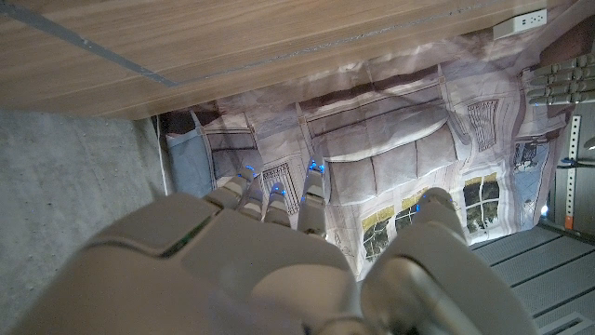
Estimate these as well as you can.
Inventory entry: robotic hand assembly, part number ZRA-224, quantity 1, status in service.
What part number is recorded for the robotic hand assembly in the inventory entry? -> ZRA-224
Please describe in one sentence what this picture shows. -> A grey robotic hand with blue marks on its fingertips reaches toward a printed fabric showing a building facade, beside a wooden surface and a grey floor.
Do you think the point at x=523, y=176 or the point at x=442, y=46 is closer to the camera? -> point at x=442, y=46
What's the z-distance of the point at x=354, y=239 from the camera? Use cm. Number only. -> 87
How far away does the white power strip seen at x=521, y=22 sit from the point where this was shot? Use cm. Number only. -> 72
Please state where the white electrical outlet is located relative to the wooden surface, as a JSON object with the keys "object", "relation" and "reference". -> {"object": "white electrical outlet", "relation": "on", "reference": "wooden surface"}
